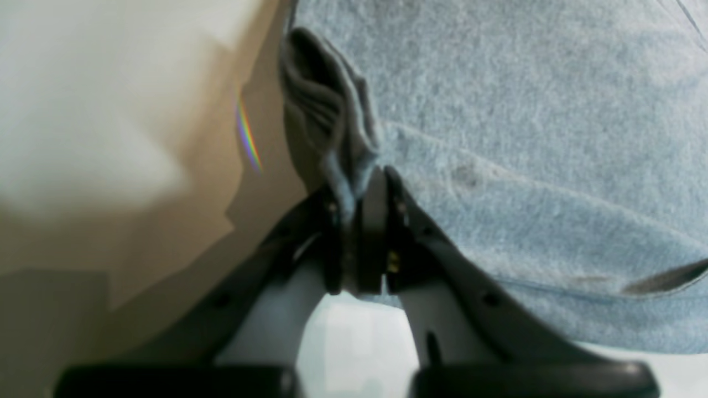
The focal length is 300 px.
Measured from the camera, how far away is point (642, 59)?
0.24m

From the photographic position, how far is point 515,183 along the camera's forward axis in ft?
0.50

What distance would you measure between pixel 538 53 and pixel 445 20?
0.228 feet

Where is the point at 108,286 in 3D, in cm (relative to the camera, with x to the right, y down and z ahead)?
(-9.2, 3.1, 10.9)

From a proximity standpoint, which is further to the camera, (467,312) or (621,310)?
(621,310)

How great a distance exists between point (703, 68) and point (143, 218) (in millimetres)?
450

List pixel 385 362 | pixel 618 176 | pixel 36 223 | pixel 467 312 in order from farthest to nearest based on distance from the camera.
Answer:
1. pixel 618 176
2. pixel 385 362
3. pixel 36 223
4. pixel 467 312

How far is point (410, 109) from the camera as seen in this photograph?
0.15 meters

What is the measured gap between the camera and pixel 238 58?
13.0cm

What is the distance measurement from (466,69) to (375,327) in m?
0.14

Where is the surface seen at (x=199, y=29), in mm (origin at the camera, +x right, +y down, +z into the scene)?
(-67, -72, 124)

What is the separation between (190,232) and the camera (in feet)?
0.39

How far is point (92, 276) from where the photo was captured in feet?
0.35

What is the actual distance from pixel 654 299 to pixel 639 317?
0.02 m

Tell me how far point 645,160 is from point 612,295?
0.10 meters

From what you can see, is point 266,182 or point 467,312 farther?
point 266,182

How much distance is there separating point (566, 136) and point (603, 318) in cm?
11.0

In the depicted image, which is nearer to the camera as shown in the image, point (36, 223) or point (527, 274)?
point (36, 223)

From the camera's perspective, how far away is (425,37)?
0.516 feet

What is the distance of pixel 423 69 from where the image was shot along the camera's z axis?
15.4 cm

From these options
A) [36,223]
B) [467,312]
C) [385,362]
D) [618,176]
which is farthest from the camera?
[618,176]

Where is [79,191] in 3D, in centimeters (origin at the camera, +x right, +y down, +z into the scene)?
(-10.2, -0.4, 10.8)

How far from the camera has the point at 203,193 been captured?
0.398 ft
